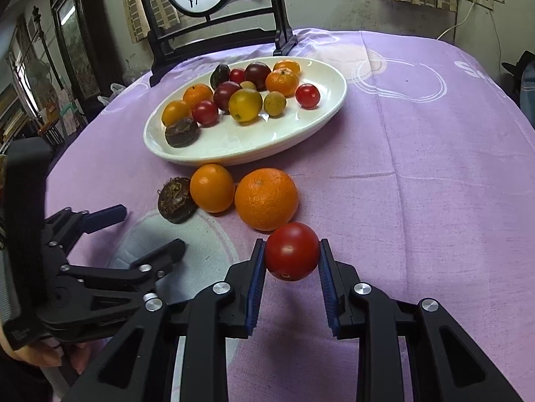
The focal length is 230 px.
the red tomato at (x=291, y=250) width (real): 28 millimetres
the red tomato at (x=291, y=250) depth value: 107 millimetres
